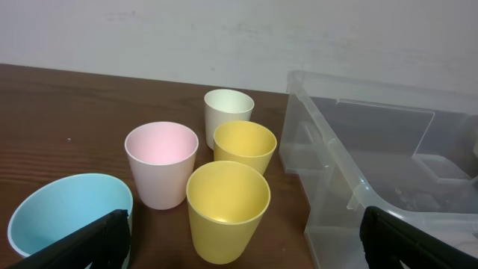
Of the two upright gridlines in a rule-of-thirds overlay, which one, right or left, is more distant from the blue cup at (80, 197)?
right

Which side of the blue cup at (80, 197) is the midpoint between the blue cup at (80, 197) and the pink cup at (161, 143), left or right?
right

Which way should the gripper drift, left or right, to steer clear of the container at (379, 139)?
left

